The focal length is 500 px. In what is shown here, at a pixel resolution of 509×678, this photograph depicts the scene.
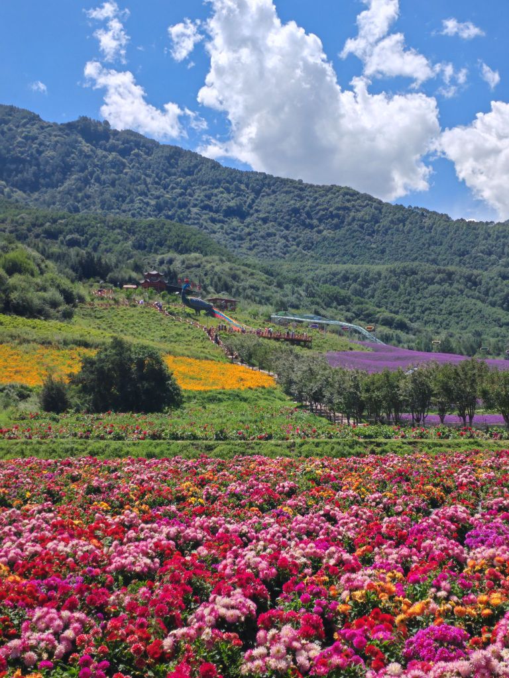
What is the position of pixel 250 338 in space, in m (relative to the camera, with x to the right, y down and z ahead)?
(-0.42, -0.04, 57.88)

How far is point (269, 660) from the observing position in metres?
5.55

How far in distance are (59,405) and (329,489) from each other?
786 inches

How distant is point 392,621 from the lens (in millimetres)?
6176

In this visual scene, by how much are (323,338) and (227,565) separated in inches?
2858

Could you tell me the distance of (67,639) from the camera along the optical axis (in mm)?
5902

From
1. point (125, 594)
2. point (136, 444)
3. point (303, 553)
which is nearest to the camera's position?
point (125, 594)

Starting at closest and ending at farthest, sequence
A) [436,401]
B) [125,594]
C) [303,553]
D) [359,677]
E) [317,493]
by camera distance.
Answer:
[359,677] < [125,594] < [303,553] < [317,493] < [436,401]

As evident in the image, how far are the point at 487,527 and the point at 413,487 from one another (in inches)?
105

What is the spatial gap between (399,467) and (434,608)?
7472mm

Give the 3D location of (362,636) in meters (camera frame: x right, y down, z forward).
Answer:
(1.27, 3.50, 5.84)

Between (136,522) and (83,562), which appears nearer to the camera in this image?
(83,562)

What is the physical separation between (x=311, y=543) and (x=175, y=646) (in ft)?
10.2

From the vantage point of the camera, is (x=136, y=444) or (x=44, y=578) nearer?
(x=44, y=578)

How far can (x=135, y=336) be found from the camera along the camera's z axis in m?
60.1

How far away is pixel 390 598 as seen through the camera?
676cm

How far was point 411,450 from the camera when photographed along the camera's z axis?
1889cm

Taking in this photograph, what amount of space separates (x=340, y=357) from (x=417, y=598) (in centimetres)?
4980

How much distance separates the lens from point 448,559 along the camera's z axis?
8.02 meters

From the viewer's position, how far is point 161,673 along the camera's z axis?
5.63 metres

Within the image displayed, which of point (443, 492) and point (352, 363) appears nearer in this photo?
point (443, 492)

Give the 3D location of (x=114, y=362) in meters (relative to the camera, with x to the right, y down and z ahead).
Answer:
(-8.49, 1.42, 30.11)

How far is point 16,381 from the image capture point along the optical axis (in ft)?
99.0
